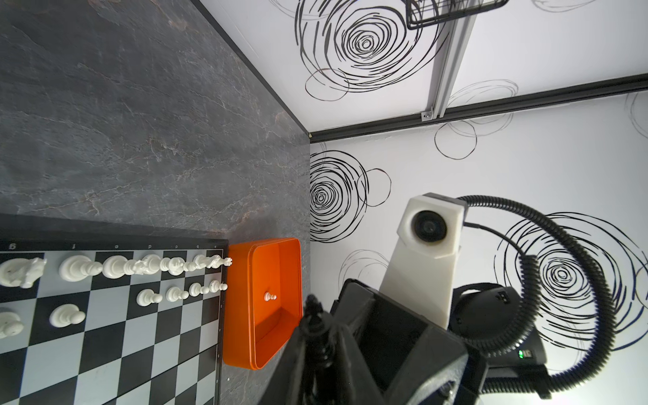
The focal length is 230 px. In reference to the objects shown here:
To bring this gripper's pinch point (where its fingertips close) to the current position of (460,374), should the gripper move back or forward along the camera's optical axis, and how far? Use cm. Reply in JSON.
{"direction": "forward", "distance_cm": 3.0}

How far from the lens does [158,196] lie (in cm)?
27.8

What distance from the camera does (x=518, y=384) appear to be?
0.581 feet

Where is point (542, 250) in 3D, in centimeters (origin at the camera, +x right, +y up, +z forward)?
(57.5, -10.8, 58.7)

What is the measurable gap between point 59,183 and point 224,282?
21.6 cm

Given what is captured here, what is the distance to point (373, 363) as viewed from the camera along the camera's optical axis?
0.509ft

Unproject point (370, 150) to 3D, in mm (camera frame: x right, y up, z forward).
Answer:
(167, 181, 784)

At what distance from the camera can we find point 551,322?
56.5 centimetres

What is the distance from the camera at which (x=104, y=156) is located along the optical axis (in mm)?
229

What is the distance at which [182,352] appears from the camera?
0.277 meters

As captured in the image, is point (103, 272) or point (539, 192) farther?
point (539, 192)

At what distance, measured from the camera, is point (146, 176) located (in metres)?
0.266

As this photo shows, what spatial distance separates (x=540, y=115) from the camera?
2.096 feet

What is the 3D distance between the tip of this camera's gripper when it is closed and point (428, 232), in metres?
0.092

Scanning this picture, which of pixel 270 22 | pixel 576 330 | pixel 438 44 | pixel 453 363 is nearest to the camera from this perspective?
pixel 453 363

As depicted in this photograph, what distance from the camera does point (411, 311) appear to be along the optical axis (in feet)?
0.510

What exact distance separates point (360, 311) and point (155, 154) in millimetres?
293

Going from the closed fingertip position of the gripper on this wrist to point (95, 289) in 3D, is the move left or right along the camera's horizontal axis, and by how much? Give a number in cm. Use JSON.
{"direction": "left", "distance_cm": 20.2}

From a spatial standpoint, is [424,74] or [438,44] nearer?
[438,44]

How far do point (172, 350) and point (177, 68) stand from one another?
0.342 meters

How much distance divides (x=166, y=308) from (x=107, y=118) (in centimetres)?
20.2

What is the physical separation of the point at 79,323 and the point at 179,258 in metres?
0.093

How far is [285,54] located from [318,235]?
513 millimetres

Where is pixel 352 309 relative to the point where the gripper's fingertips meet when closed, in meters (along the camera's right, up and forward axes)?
(0.020, -0.008, 0.045)

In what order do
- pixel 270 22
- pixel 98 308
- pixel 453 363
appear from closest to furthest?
pixel 453 363, pixel 98 308, pixel 270 22

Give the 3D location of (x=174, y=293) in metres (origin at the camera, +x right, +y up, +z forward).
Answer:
(-0.173, -0.095, 0.265)

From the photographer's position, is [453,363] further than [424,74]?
No
